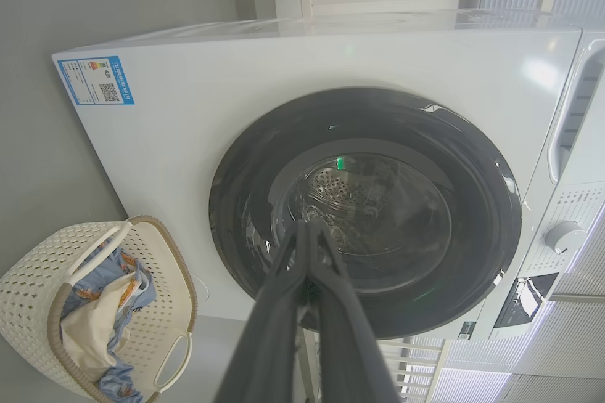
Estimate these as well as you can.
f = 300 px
Prompt: What is the depth value of the cream basket near (x=25, y=280) (centimetres)?
Response: 35.6 centimeters

Prompt: What's the grasp width for the dial near (x=563, y=236) (centimetres)?
Response: 5.4 centimeters

Prompt: What depth does the camera see the dial near (x=563, y=236) at (centimetres)?
Response: 46.7 centimeters

